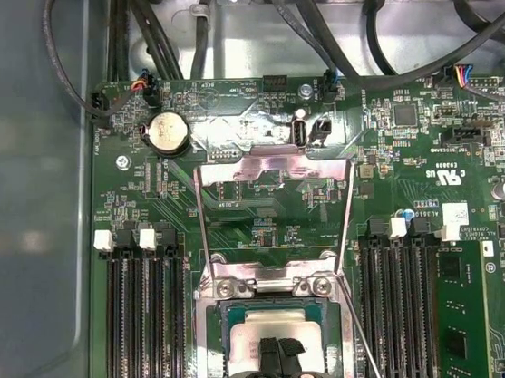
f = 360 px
[request] Which of the coin battery at pixel (167, 134) or the thin locking lever would a right-to-left scan of the image pass over first?
A) the thin locking lever B) the coin battery
[reply] A
[request] If the thin locking lever were pushed a little toward the right edge of the frame, would it get farther from the centre?
A) no B) yes
[reply] B
